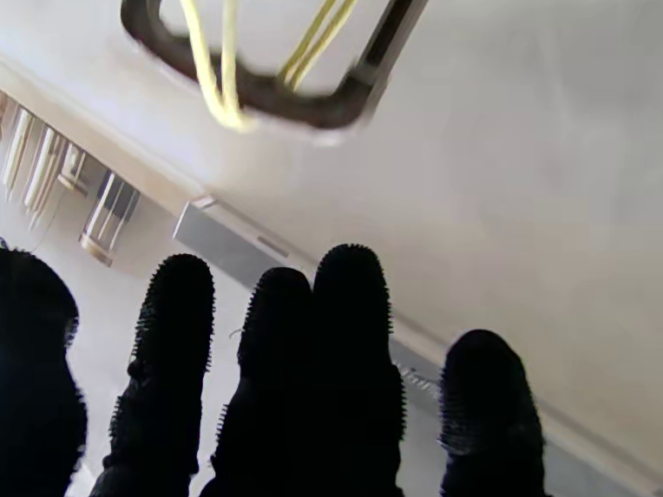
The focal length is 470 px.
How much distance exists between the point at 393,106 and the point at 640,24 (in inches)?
5.73

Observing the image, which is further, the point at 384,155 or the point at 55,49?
the point at 55,49

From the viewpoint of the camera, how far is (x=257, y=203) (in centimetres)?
43.3

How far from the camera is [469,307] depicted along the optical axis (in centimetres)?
35.7

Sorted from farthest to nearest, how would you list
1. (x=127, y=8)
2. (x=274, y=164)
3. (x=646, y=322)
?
(x=274, y=164), (x=646, y=322), (x=127, y=8)

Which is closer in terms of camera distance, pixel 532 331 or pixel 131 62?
pixel 532 331

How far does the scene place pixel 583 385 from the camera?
0.34 m

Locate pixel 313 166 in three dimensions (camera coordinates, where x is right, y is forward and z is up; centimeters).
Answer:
(-1.7, 41.0, 6.9)

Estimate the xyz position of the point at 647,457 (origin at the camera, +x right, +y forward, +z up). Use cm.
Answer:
(19.3, 32.6, -13.1)

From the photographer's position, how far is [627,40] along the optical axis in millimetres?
324

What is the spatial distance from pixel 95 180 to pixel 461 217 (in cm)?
40.0

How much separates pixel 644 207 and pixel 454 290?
0.12 m

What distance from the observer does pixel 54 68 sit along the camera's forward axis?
20.61 inches

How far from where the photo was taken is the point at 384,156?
384 millimetres

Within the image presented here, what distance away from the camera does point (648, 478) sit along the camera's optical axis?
1.073 feet

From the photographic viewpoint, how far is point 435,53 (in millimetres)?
369

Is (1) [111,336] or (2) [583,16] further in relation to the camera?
(1) [111,336]

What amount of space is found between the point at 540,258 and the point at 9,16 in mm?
632

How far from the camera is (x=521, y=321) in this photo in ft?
1.13

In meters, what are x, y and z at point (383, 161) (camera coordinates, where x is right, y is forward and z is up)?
(0.037, 0.384, 0.066)

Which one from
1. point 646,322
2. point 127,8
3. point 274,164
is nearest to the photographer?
point 127,8

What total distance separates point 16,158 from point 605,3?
605 mm

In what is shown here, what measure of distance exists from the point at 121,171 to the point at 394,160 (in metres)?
0.30
